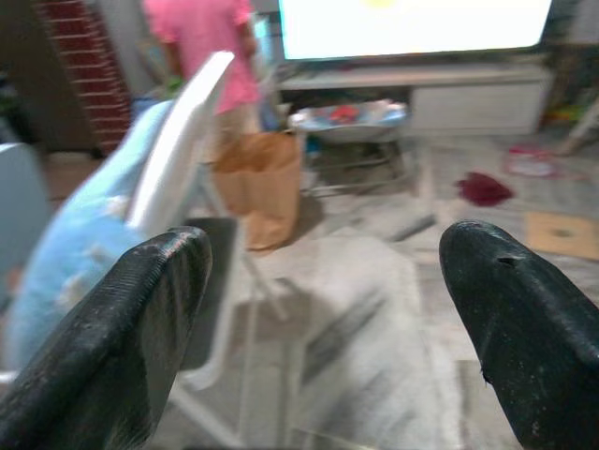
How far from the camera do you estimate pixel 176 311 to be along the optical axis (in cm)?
7.9

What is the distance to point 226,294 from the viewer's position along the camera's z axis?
2.109 feet

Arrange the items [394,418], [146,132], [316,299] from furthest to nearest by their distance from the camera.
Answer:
[316,299], [394,418], [146,132]

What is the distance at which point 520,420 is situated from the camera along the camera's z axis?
0.070 metres

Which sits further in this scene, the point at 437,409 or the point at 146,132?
the point at 437,409

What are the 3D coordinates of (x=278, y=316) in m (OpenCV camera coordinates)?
(-0.069, 0.257, 1.067)

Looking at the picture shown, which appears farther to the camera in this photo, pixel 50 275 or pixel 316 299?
pixel 316 299

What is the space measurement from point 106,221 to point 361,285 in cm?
87.6

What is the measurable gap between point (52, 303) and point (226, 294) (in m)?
0.303

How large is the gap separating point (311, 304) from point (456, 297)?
40.69 inches

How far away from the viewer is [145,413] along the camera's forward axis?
0.068m

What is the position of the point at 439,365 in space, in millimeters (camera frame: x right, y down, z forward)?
(330, 340, 919)

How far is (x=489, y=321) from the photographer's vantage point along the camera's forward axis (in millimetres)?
77

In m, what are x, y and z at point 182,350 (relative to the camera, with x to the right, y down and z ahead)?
(-0.027, 0.028, 0.084)

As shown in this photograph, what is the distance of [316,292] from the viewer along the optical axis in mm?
1139

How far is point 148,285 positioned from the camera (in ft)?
0.215

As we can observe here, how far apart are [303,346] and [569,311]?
3.222ft

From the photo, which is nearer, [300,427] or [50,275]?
[50,275]

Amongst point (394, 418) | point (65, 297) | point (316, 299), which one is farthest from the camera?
point (316, 299)

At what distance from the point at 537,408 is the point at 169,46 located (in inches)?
48.63

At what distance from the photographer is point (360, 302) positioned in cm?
109.4

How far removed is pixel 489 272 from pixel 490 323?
0.011m

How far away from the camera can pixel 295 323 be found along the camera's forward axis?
1.054m
